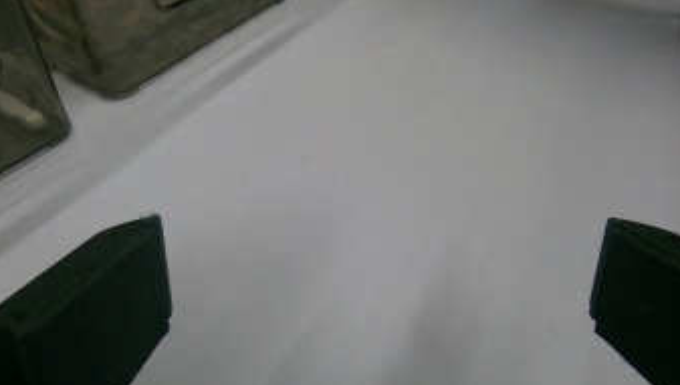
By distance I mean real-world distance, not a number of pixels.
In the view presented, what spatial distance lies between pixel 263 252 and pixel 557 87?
213 millimetres

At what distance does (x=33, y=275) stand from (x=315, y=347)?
100mm

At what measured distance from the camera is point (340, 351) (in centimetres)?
14.5

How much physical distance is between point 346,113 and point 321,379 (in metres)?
0.136

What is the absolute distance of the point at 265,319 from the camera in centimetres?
14.9

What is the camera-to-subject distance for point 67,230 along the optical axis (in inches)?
6.40

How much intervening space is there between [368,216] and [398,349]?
0.189 feet

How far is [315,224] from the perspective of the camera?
17.9cm

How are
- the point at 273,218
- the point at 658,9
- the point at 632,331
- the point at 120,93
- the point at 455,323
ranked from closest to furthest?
1. the point at 632,331
2. the point at 455,323
3. the point at 273,218
4. the point at 120,93
5. the point at 658,9

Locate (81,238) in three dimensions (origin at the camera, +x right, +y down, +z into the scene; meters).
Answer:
(-0.095, 0.017, 0.160)

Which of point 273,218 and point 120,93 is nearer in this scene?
point 273,218

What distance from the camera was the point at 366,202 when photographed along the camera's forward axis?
190mm

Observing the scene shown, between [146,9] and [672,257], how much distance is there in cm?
21.5

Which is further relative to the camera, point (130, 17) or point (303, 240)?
point (130, 17)

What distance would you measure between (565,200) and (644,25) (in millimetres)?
236

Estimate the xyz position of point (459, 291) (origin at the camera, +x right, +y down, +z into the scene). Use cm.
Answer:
(4.5, 3.8, 16.6)

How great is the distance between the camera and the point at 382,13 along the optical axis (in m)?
0.307

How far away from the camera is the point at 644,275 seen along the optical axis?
71 mm

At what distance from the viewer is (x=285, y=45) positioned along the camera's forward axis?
0.265 metres

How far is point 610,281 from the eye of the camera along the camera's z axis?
0.078m

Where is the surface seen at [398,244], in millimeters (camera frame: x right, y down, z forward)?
(24, 21, 177)

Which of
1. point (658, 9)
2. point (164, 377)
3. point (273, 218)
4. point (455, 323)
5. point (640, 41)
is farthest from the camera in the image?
point (658, 9)

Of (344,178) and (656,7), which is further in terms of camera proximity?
(656,7)
